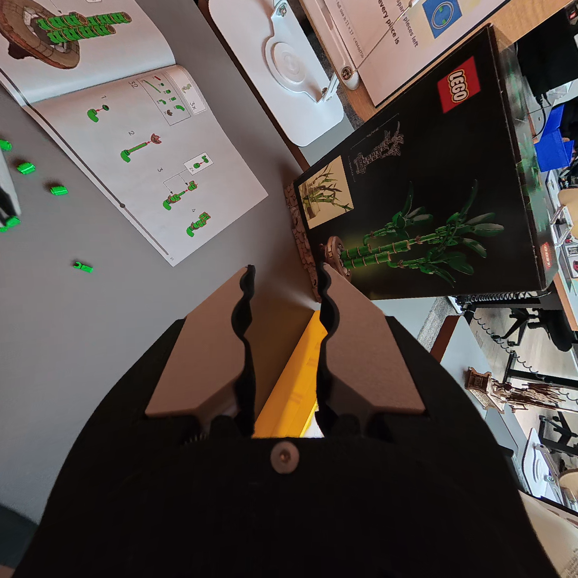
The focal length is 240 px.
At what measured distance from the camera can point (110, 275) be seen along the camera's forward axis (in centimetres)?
25.6

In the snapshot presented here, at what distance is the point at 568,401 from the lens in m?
2.951

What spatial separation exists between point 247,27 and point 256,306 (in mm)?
417

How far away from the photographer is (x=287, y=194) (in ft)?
1.233

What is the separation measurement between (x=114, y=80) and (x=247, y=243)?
0.751 ft

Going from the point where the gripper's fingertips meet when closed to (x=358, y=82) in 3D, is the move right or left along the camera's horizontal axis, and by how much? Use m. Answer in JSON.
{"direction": "right", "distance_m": 0.082}

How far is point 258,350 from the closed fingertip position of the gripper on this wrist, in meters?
0.215

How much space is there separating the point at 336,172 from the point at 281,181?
11.5cm

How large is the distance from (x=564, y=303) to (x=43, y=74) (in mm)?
2230

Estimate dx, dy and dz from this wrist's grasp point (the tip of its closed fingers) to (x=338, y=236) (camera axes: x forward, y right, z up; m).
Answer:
(0.167, 0.067, 0.057)

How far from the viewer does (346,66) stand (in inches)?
10.44

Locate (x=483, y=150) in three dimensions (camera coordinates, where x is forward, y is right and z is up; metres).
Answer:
(0.185, 0.149, 0.105)

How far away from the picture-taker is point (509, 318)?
2.688 meters

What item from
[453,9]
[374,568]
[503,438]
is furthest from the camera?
[503,438]

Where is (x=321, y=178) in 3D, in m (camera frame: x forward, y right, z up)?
(0.315, 0.042, 0.144)

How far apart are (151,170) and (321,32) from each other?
23.8 centimetres

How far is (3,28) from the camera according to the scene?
22.1cm

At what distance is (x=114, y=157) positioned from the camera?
26.4cm

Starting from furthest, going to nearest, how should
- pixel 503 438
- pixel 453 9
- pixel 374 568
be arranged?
pixel 503 438 > pixel 453 9 > pixel 374 568

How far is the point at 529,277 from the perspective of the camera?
0.187 meters

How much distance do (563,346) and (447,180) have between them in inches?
119.39

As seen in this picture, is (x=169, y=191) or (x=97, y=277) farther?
(x=169, y=191)

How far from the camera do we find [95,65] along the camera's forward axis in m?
0.255

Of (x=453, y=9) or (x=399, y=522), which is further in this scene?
(x=453, y=9)

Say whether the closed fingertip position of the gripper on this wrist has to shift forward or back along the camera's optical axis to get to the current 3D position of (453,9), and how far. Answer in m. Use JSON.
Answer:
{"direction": "forward", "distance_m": 0.073}

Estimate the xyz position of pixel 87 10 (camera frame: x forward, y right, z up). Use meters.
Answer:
(0.257, -0.214, 0.296)

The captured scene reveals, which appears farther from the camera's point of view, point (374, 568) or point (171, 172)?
point (171, 172)
